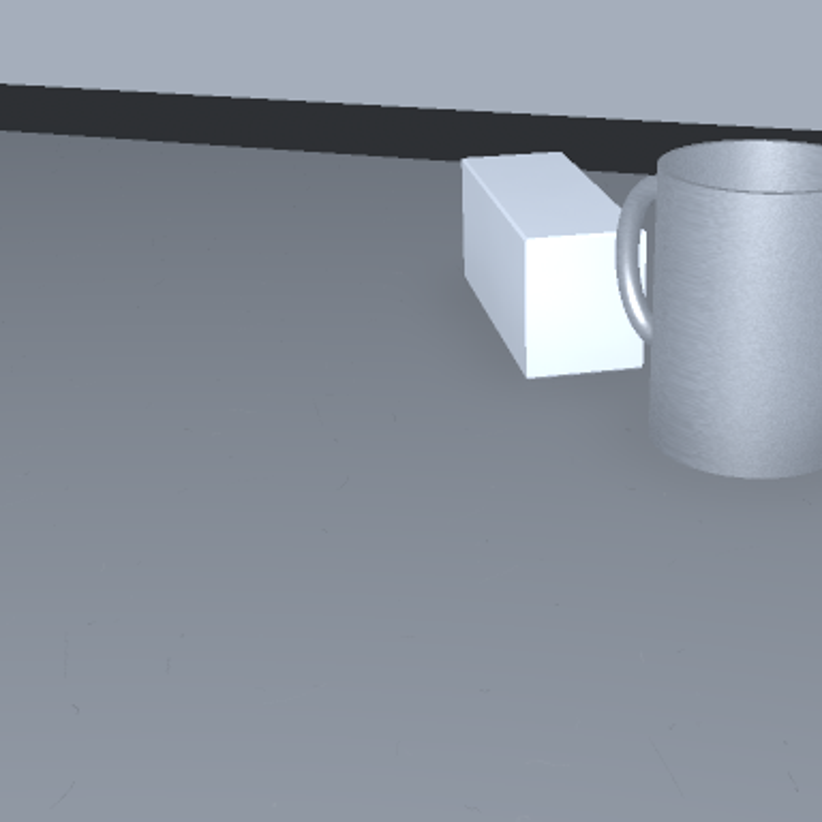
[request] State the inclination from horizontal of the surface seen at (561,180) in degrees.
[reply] 0
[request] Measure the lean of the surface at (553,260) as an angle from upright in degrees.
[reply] 0
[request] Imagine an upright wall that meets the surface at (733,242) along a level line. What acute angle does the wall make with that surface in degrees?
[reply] 0
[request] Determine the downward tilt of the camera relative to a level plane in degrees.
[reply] 24
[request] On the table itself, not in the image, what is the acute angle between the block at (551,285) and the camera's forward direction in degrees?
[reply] 8
